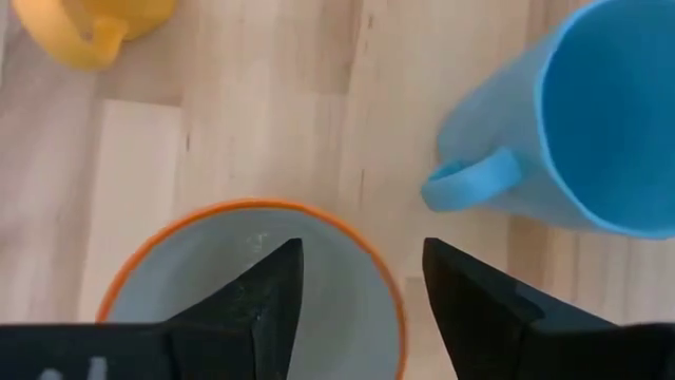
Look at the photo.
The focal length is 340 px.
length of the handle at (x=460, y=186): 38 mm
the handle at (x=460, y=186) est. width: 16 mm
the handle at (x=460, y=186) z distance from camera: 132 mm
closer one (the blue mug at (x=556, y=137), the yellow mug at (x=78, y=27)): the yellow mug
